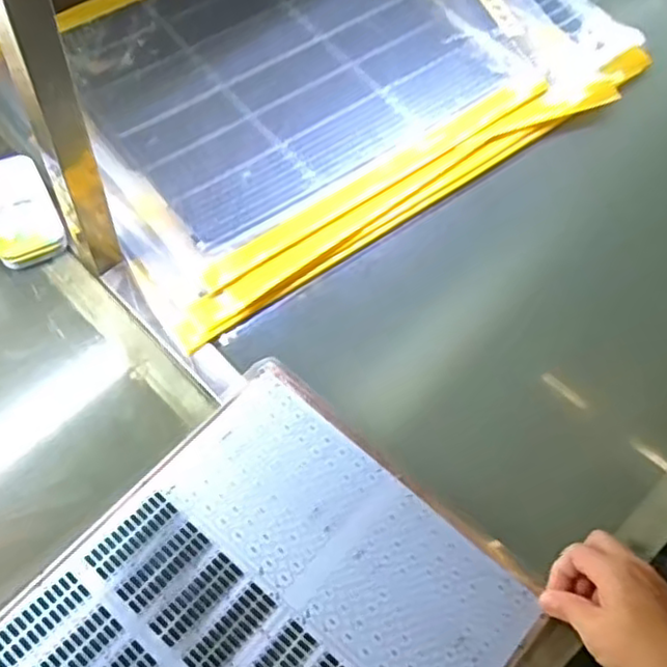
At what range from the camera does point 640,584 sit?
1.532 feet

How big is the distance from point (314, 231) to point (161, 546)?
314mm

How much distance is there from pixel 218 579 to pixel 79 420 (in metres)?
0.176

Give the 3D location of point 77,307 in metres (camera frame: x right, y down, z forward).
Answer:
(-0.226, -0.022, 0.607)

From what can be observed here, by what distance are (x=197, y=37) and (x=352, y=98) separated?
17.5cm

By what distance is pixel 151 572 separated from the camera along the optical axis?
49.1 cm

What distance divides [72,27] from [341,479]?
1.911ft

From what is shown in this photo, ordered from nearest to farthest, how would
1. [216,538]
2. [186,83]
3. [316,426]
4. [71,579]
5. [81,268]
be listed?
[71,579]
[216,538]
[316,426]
[81,268]
[186,83]

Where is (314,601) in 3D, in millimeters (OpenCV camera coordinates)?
(-14, 198, 502)

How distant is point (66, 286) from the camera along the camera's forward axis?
0.617 metres

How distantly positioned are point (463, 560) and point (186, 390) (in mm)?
260

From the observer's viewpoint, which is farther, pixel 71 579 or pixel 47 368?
pixel 47 368

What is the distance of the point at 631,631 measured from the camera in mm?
451

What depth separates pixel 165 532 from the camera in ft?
1.669

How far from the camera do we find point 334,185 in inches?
27.01

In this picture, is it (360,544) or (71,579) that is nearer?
(71,579)

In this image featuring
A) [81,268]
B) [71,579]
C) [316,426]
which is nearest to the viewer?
[71,579]

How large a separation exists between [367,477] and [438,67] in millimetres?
455

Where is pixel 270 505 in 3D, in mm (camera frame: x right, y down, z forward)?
(-50, 135, 534)

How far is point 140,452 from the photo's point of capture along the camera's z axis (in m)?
0.552

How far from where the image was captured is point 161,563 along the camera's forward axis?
49.6 centimetres

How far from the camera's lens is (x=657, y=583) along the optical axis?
1.535 ft

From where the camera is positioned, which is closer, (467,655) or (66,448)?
(467,655)
